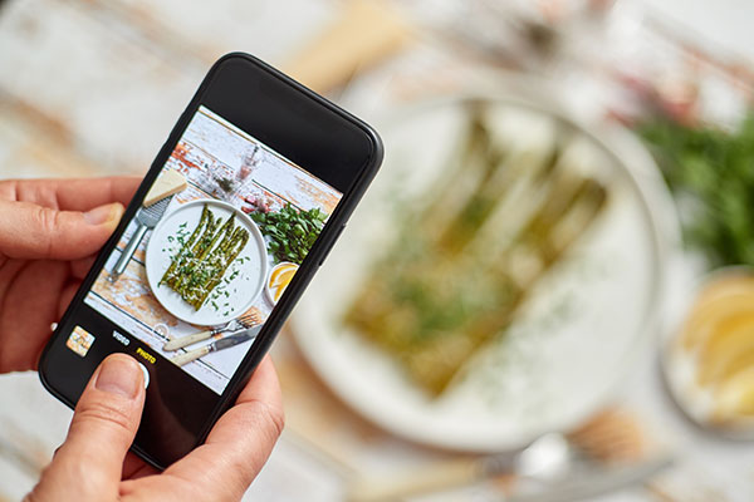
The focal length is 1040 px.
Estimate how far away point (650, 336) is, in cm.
56.3
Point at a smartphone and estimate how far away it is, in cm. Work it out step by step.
Position in the image: (216, 249)
Edges: (133, 448), (311, 90)
Span in pixels = √((311 − 133)² + (448 − 90)²) = 400 px
Actual span ≈ 14.8 cm
Depth = focal length × actual span ÷ span in pixels = 1040 × 14.8 ÷ 400 = 38.5 cm
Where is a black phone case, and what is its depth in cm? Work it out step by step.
Position in the image: (299, 275)
Edges: (133, 448), (329, 102)
Span in pixels = √((329 − 133)² + (448 − 102)²) = 398 px
Actual span ≈ 14.5 cm
Depth = focal length × actual span ÷ span in pixels = 1040 × 14.5 ÷ 398 = 37.9 cm
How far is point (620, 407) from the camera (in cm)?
57.4
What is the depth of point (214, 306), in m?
0.383
